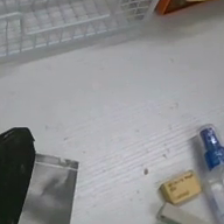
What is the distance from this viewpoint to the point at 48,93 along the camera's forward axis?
441mm

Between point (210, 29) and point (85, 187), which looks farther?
point (210, 29)

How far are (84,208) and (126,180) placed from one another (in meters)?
0.04

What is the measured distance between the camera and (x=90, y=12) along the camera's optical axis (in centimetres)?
48.8

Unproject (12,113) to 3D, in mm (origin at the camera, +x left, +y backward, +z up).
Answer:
(88, -428, -1)

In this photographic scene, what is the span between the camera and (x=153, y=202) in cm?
41.6

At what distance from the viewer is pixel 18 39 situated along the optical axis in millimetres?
460

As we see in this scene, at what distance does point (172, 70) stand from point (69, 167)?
5.87 inches

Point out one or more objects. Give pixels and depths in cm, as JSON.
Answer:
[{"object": "yellow eraser", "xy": [180, 187], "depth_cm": 41.2}, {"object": "white eraser", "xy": [190, 222], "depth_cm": 39.4}]

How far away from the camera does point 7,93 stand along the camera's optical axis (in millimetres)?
435

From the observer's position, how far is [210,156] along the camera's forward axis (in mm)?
421

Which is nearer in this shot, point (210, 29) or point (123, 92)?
point (123, 92)

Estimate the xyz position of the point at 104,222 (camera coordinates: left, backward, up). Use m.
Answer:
(0.005, -0.402, -0.094)

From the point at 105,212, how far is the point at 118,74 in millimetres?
138

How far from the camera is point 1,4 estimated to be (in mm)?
472

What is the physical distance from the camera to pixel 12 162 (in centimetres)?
14.1

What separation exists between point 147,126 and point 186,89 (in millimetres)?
62
